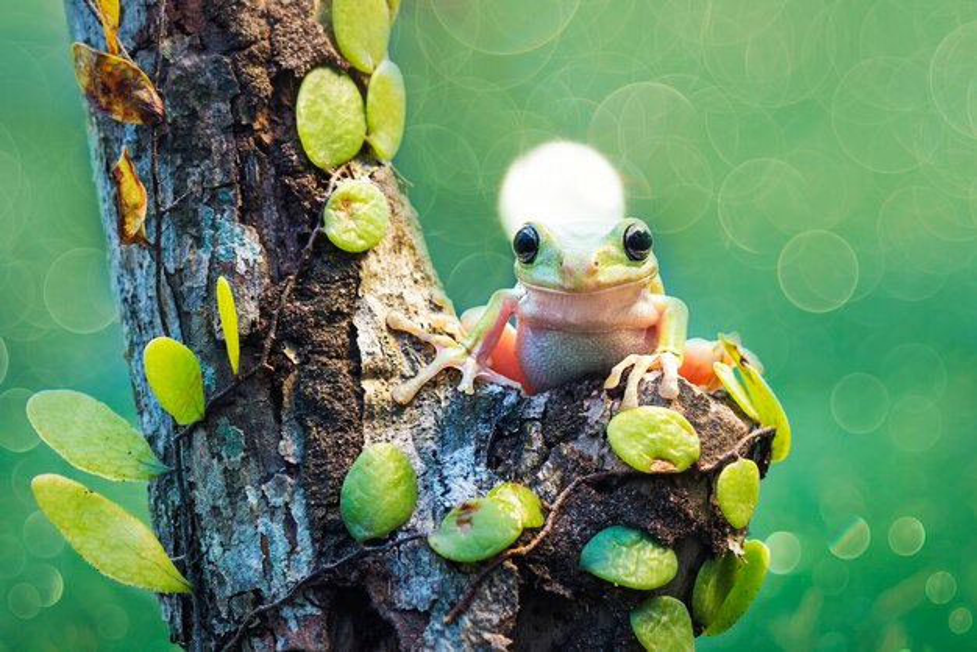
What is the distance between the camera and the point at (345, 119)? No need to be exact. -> 25 cm.
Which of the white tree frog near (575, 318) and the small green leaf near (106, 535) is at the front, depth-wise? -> The small green leaf.
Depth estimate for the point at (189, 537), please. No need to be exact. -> 24 cm.
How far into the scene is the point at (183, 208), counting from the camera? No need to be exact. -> 24 cm.
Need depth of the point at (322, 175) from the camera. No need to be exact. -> 25 cm.
